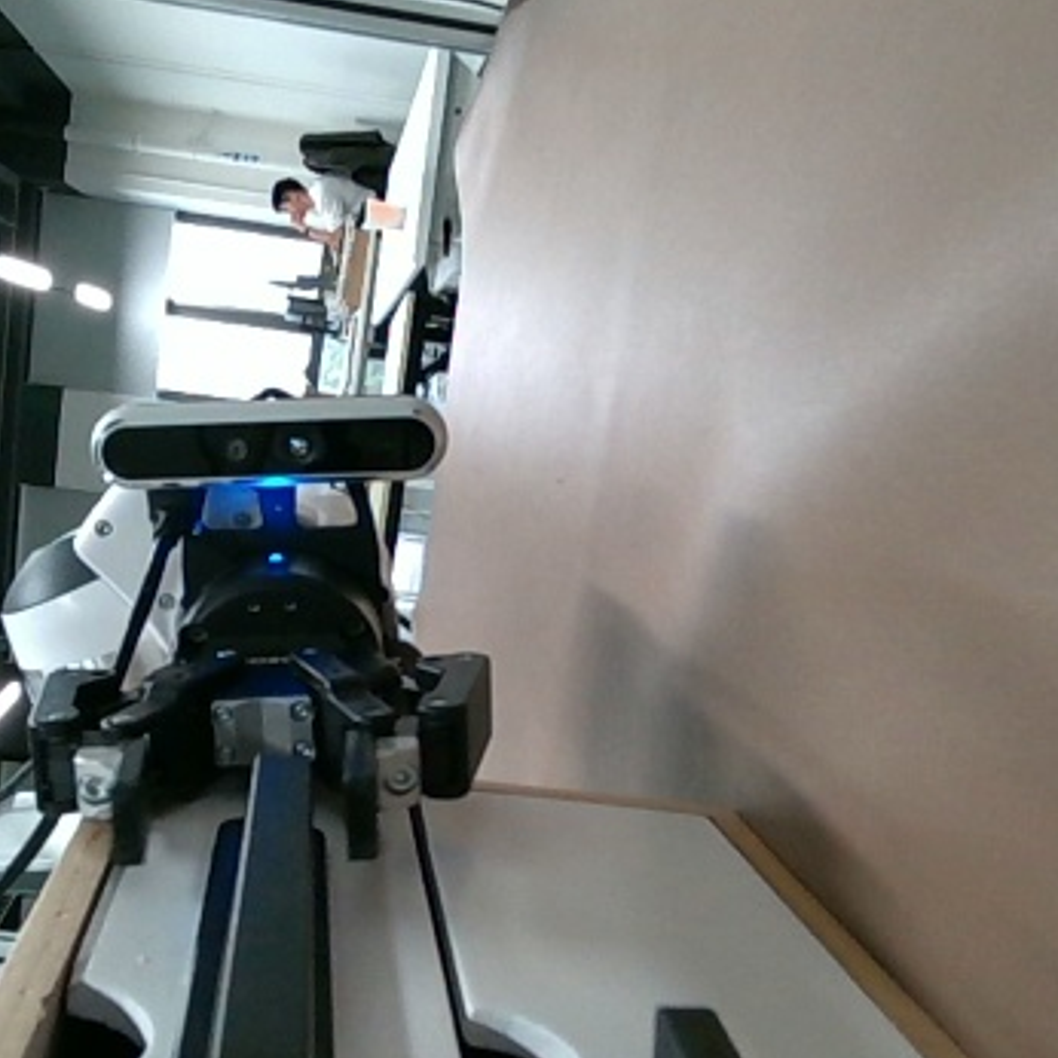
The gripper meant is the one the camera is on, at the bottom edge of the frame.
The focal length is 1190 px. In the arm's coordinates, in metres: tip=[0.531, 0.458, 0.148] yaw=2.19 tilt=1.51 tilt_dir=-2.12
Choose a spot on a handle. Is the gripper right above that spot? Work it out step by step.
Handle: at (276, 995)
Where the gripper would land: (315, 1028)
Gap right in the image ≈ -0.005 m
Gap up in the image ≈ 0.010 m
Image right, in the arm's axes = (cos(yaw), sin(yaw)) = (cos(2.19), sin(2.19)) = (-0.580, 0.814)
Image up, in the arm's axes = (-sin(yaw), cos(yaw)) = (-0.814, -0.580)
Move = gap right × image right + gap up × image up = -0.005 × (-0.580, 0.814) + 0.010 × (-0.814, -0.580) = (-0.005, -0.010) m
Goal = tip + move = (0.531, 0.458) + (-0.005, -0.010) = (0.526, 0.448) m
Distance to move = √((-0.005)² + (-0.010)²) = 0.011 m
Lined up (within 0.02 m)? 0.011 < 0.02, so yes
